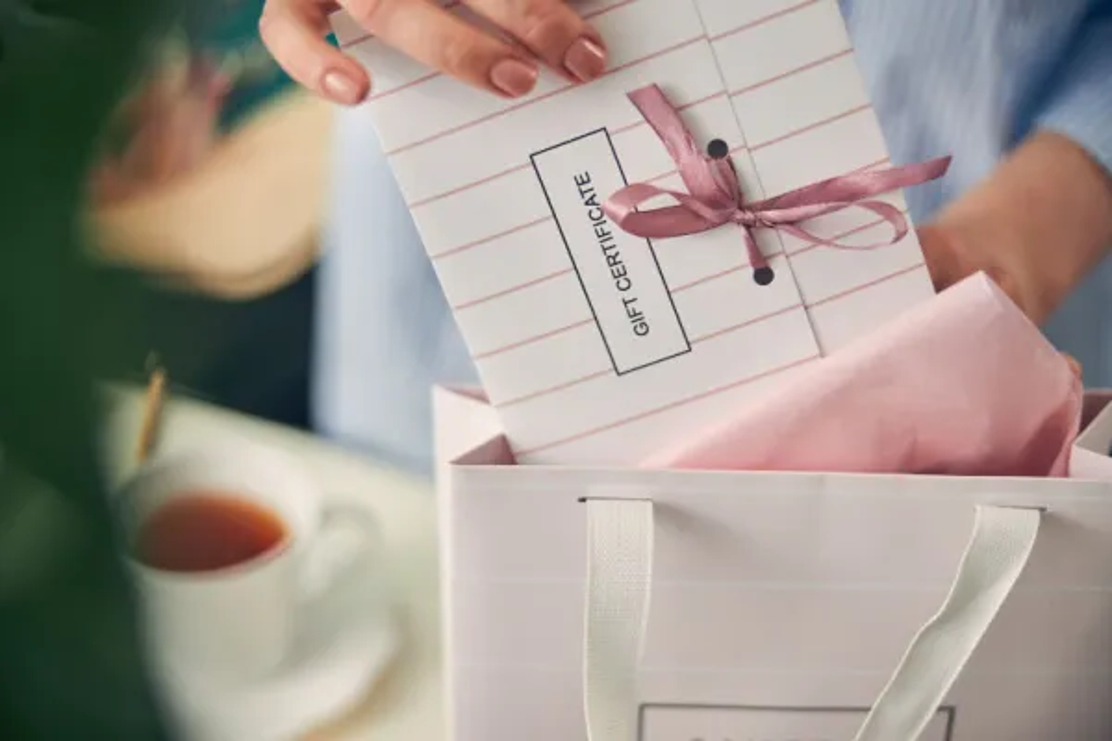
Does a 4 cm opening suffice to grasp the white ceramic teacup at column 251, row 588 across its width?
No
